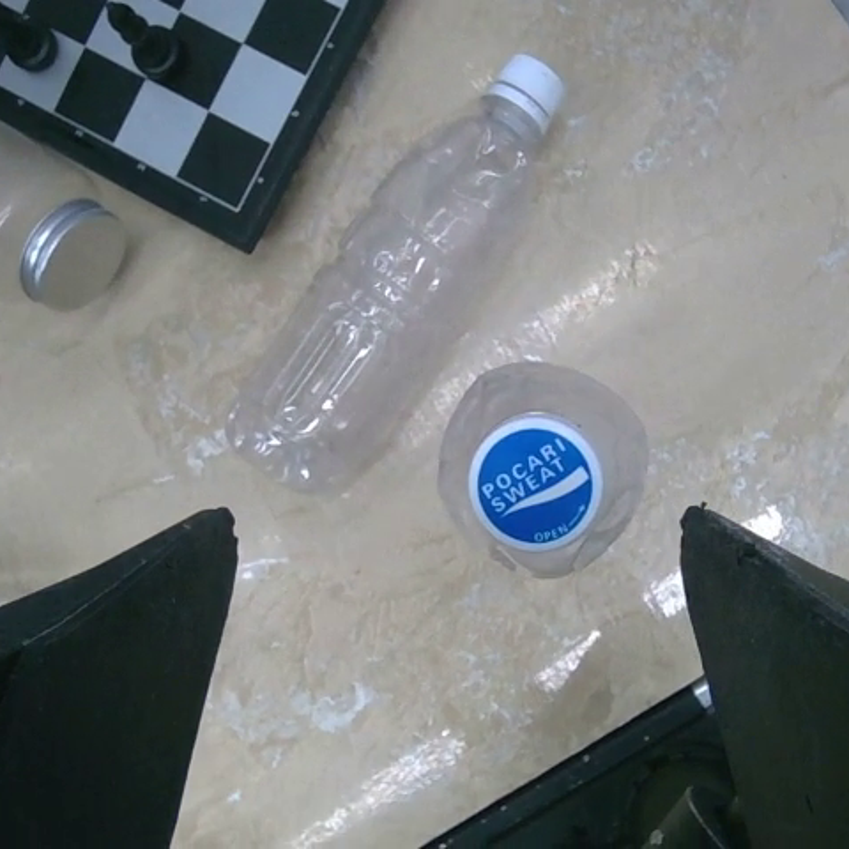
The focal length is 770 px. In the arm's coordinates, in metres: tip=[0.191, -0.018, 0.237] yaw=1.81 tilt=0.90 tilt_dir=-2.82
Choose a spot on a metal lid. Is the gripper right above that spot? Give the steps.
Metal lid: pixel (75, 246)
Going straight down, the gripper lands at: (507, 526)
Offset right in the picture ≈ -0.188 m
Offset up in the picture ≈ 0.126 m
Picture right, in the arm's axes = (cos(yaw), sin(yaw)) = (cos(1.81), sin(1.81)) = (-0.237, 0.972)
Picture up, in the arm's axes = (-sin(yaw), cos(yaw)) = (-0.972, -0.237)
Move = offset right · picture right + offset up · picture up = -0.188 · (-0.237, 0.972) + 0.126 · (-0.972, -0.237) = (-0.078, -0.213) m
New position = tip + move = (0.191, -0.018) + (-0.078, -0.213) = (0.113, -0.231) m
Distance to move = √((-0.078)² + (-0.213)²) = 0.227 m
Lined up (within 0.02 m)? 0.227 ≥ 0.02, so no
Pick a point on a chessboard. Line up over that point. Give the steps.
Chessboard: pixel (174, 89)
Going straight down, the gripper lands at: (507, 526)
Offset right in the picture ≈ -0.155 m
Offset up in the picture ≈ 0.210 m
Picture right, in the arm's axes = (cos(yaw), sin(yaw)) = (cos(1.81), sin(1.81)) = (-0.237, 0.972)
Picture up, in the arm's axes = (-sin(yaw), cos(yaw)) = (-0.972, -0.237)
Move = offset right · picture right + offset up · picture up = -0.155 · (-0.237, 0.972) + 0.210 · (-0.972, -0.237) = (-0.167, -0.200) m
New position = tip + move = (0.191, -0.018) + (-0.167, -0.200) = (0.024, -0.218) m
Distance to move = √((-0.167)² + (-0.200)²) = 0.261 m
Lined up before moving (within 0.02 m)? 0.261 ≥ 0.02, so no
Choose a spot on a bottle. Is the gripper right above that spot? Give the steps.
Bottle: pixel (351, 363)
Going straight down, the gripper lands at: (507, 526)
Offset right in the picture ≈ -0.064 m
Offset up in the picture ≈ 0.072 m
Picture right, in the arm's axes = (cos(yaw), sin(yaw)) = (cos(1.81), sin(1.81)) = (-0.237, 0.972)
Picture up, in the arm's axes = (-sin(yaw), cos(yaw)) = (-0.972, -0.237)
Move = offset right · picture right + offset up · picture up = -0.064 · (-0.237, 0.972) + 0.072 · (-0.972, -0.237) = (-0.055, -0.079) m
New position = tip + move = (0.191, -0.018) + (-0.055, -0.079) = (0.136, -0.097) m
Distance to move = √((-0.055)² + (-0.079)²) = 0.096 m
Lined up (within 0.02 m)? 0.096 ≥ 0.02, so no
